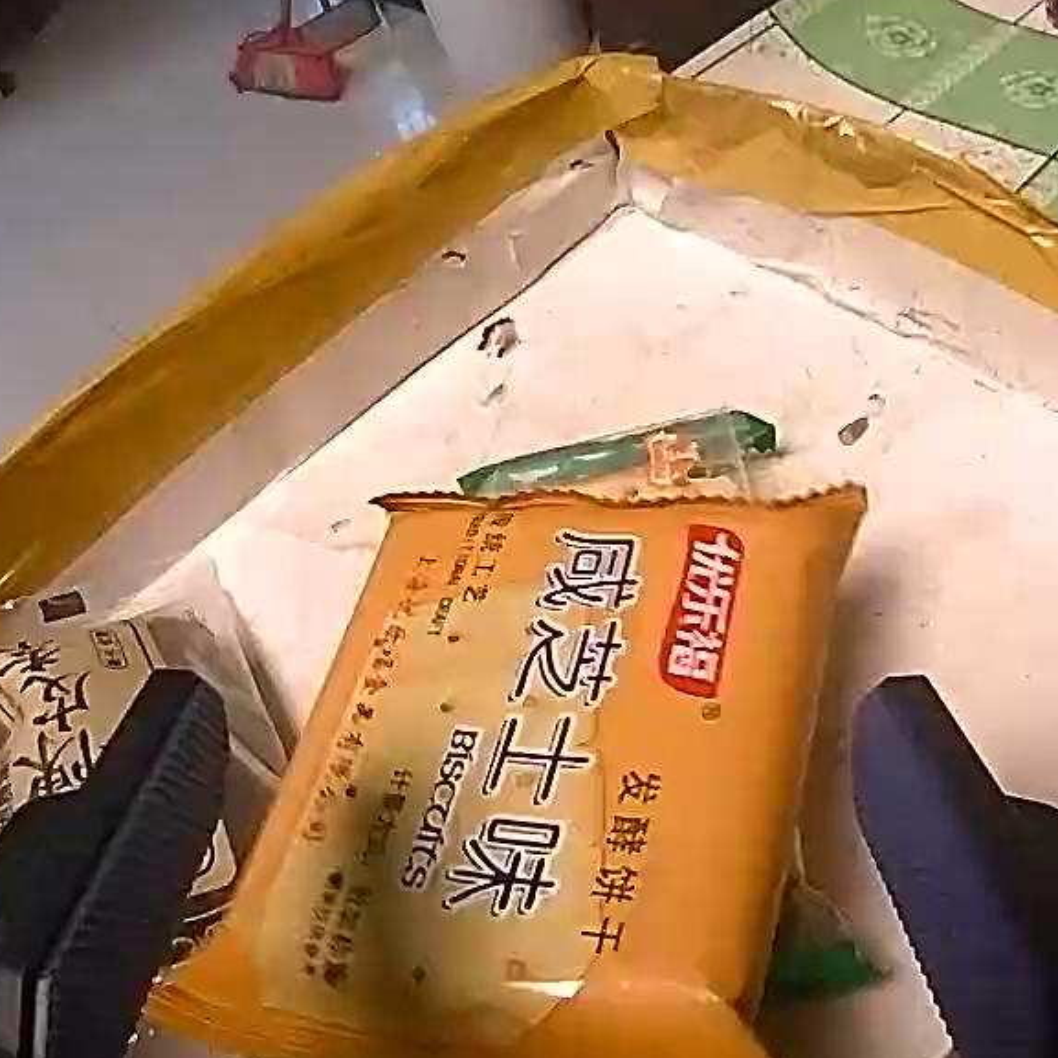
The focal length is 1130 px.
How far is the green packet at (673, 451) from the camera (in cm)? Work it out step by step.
Actual size: about 4.7 cm
Endpoints: (520, 455), (775, 449)
Size in the image = sqrt((775 - 520)^2 + (455 - 449)^2) = 255 px
Depth = focal length * actual size / size in the image = 1130 * 4.7 / 255 = 20.8 cm
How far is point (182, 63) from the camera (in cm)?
249.9
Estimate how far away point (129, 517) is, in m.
0.224
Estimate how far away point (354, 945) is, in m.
0.127
